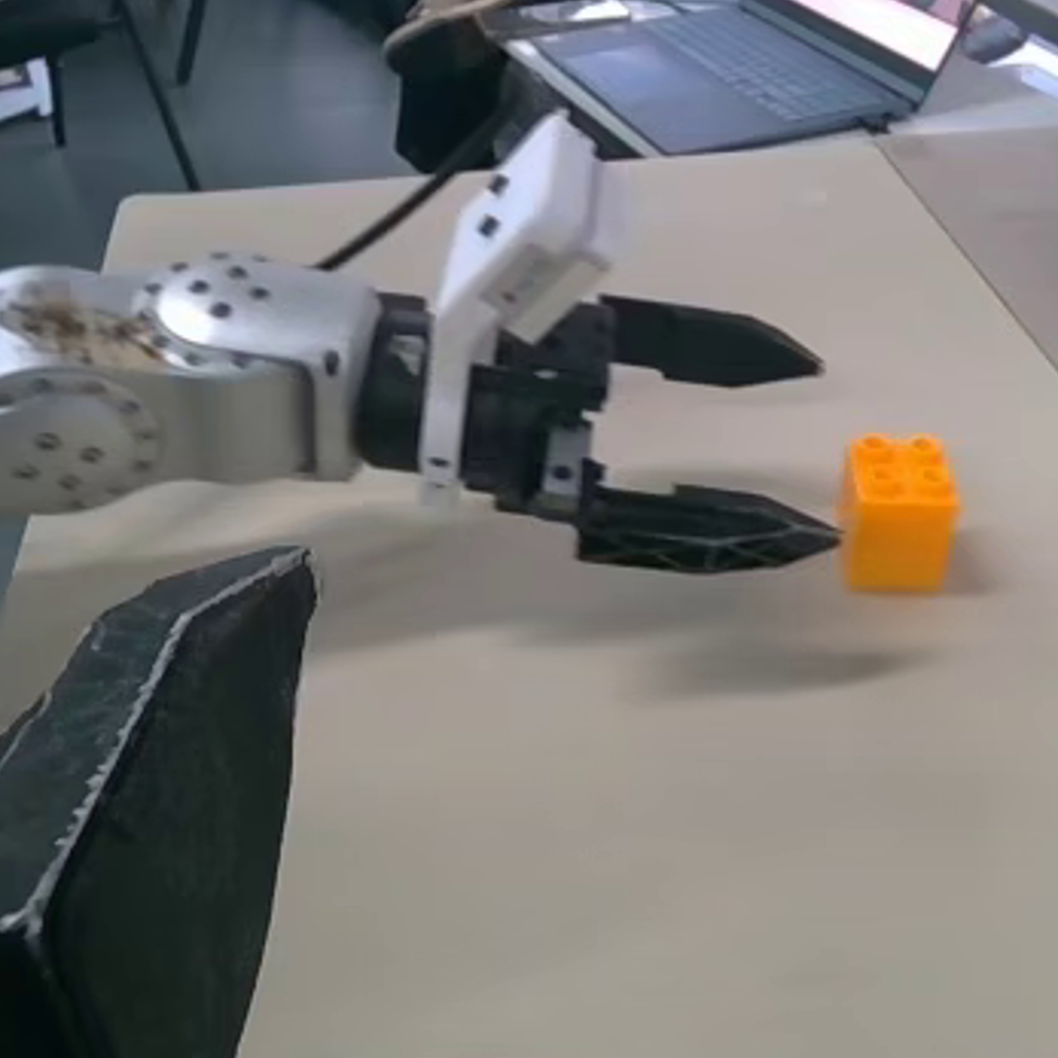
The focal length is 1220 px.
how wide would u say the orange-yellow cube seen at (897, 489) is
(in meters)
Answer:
Maybe 0.035 m.
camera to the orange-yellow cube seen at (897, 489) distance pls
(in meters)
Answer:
About 0.362 m from the camera.
